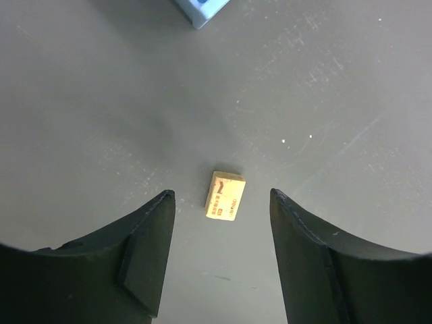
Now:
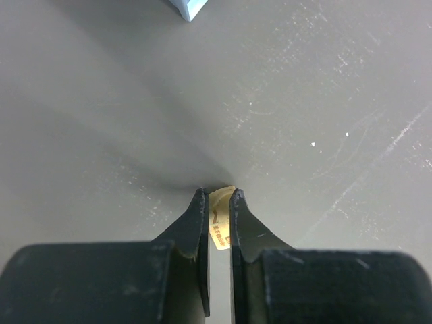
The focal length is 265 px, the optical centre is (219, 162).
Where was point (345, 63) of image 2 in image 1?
[314, 80]
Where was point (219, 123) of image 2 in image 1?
[210, 114]
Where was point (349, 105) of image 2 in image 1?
[315, 113]
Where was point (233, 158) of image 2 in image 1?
[218, 145]
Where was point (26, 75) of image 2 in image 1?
[56, 54]
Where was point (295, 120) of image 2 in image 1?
[271, 119]
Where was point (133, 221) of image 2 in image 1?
[128, 188]
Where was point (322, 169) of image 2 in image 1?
[288, 162]
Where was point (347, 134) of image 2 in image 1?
[310, 136]
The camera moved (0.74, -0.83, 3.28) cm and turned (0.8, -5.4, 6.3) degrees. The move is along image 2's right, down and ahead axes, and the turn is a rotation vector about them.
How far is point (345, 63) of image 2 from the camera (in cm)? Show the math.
In image 1: (314, 80)
Lens distortion: small
Without the rotation = (314, 80) rotated by (-0.8, 5.4, -6.3) degrees = (333, 69)
Parallax in x = 333 − 345 = -12 px
Pixels from centre = 333 − 219 = 114 px
Depth = (focal length × move right − pixels from centre × move ahead) ÷ parallax = (265 × 0.74 − 114 × 3.28) ÷ (-12) = (196.1 − 373.92) ÷ (-12) = -177.82 ÷ (-12) = 14.8 cm
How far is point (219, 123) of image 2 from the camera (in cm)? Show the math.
In image 1: (210, 114)
Lens distortion: small
Without the rotation = (210, 114) rotated by (-0.8, 5.4, -6.3) degrees = (230, 118)
Parallax in x = 230 − 219 = 11 px
Pixels from centre = 230 − 219 = 11 px
Depth = (focal length × move right − pixels from centre × move ahead) ÷ parallax = (265 × 0.74 − 11 × 3.28) ÷ 11 = (196.1 − 36.08) ÷ 11 = 160.02 ÷ 11 = 14.5 cm
